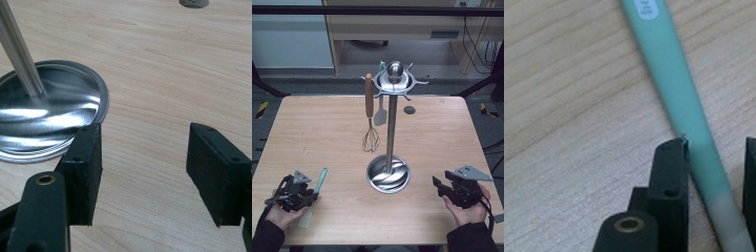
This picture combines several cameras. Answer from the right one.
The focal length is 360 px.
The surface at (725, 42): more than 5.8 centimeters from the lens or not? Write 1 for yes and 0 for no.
1

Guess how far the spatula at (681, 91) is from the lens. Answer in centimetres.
11.8

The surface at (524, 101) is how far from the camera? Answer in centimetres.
12.9

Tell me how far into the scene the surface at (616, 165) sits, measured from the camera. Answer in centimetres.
11.8

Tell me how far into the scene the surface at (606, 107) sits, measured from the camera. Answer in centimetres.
12.5

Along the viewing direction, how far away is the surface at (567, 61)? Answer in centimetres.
13.3

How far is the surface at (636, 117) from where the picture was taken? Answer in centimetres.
12.2

